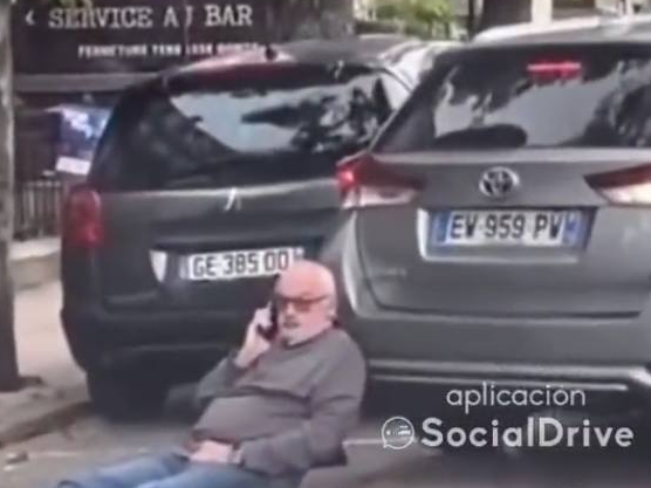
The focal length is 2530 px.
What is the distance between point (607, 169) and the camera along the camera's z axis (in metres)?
9.36

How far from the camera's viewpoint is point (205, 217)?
37.5 ft

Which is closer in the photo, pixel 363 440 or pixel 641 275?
pixel 641 275

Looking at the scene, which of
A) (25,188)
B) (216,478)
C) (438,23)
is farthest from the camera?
(438,23)

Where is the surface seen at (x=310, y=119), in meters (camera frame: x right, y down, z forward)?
(-0.07, -0.57, 11.69)

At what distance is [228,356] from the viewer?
10038mm

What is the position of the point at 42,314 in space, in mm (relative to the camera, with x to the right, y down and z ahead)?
(-1913, 475, 17075)

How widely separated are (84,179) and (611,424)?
3082mm

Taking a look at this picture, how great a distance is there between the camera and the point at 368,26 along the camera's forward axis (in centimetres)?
2921

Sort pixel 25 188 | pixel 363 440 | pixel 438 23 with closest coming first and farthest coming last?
pixel 363 440
pixel 25 188
pixel 438 23

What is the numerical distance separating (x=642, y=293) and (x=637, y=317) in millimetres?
91

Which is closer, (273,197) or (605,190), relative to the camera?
(605,190)

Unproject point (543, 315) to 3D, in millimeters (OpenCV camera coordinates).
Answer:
(809, 265, 9381)

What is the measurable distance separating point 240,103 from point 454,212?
2334mm

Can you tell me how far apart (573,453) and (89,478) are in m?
2.57

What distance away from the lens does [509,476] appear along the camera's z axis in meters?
10.2

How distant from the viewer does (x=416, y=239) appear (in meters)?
9.74

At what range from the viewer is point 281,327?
9184 mm

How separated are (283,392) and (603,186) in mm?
1423

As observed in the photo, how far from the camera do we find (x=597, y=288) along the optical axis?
9307mm

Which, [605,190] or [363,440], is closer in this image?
[605,190]

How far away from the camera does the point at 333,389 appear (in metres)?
9.03

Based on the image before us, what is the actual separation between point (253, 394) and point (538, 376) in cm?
108
